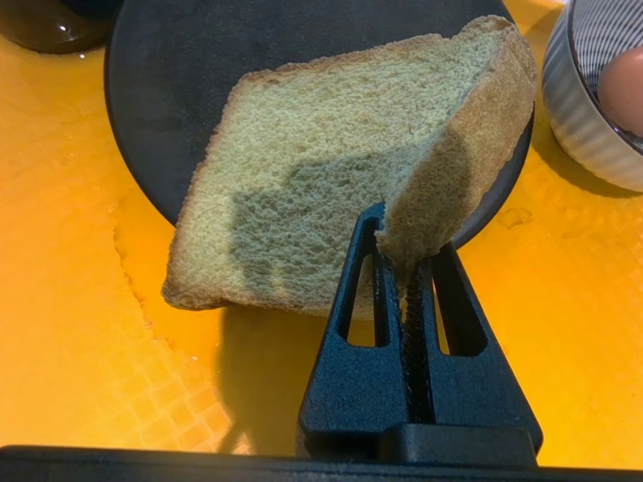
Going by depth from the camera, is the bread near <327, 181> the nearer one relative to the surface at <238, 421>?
Yes
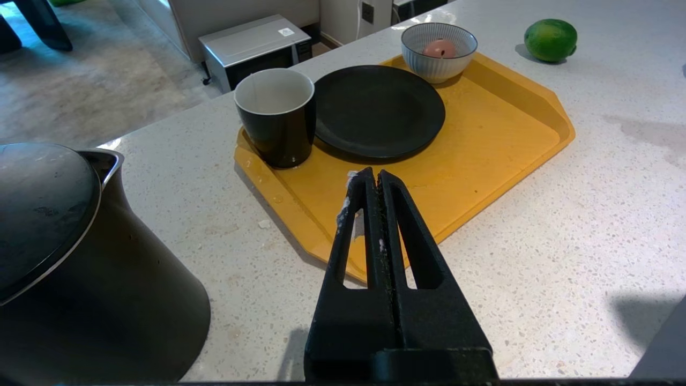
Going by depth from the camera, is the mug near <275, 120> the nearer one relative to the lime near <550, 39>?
Yes
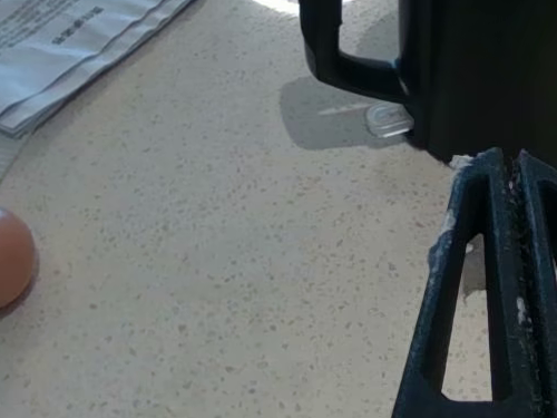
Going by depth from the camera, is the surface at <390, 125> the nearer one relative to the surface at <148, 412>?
No
